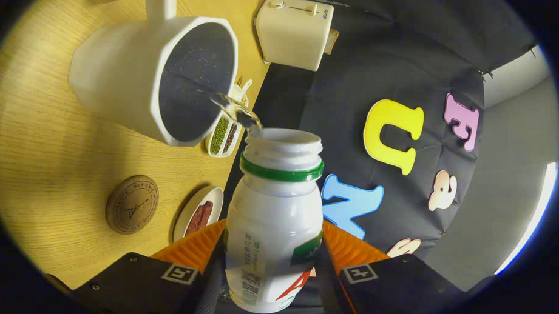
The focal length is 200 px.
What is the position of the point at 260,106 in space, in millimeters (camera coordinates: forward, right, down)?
(682, -66, -203)

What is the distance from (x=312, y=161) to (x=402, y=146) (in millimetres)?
758

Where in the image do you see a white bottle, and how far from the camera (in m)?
(274, 226), 0.084 m

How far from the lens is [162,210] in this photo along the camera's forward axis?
24.2 cm

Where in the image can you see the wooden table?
(44, 159)

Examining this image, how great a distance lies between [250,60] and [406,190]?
78.4 cm

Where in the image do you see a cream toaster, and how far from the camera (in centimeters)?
[294, 31], 30.0 centimeters

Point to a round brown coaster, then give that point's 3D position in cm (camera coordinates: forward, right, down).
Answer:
(132, 204), at (16.8, -15.8, 6.3)

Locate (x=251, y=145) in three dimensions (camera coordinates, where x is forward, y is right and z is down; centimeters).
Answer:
(8.4, -1.2, -0.5)

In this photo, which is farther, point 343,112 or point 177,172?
point 343,112

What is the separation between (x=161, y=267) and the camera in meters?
0.064

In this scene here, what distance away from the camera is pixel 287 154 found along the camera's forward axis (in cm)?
7.8

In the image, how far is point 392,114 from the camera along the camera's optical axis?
2.161 feet

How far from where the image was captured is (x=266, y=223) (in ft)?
0.275

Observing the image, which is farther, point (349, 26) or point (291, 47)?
point (349, 26)

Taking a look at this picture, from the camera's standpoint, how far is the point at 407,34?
583mm

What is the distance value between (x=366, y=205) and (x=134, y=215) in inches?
29.67

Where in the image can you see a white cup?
[153,78]

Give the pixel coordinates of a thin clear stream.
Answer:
(234, 109)

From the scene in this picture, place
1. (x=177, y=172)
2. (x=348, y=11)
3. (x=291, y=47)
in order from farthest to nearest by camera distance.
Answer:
1. (x=348, y=11)
2. (x=291, y=47)
3. (x=177, y=172)

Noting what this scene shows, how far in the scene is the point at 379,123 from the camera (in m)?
0.668

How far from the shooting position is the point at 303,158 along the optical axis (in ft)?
0.263

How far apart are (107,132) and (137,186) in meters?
0.080
